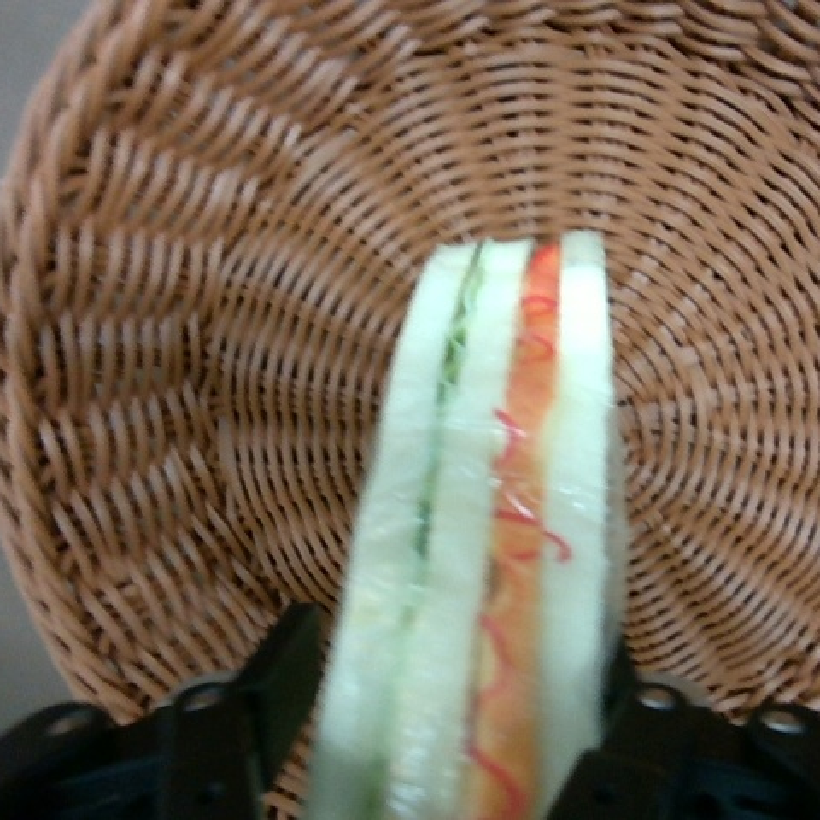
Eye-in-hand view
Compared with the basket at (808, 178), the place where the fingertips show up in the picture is lower.
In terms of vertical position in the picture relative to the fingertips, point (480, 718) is further down.
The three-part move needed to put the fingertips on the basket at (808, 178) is 0.099 meters right, 0.115 meters up and 0.043 meters forward.
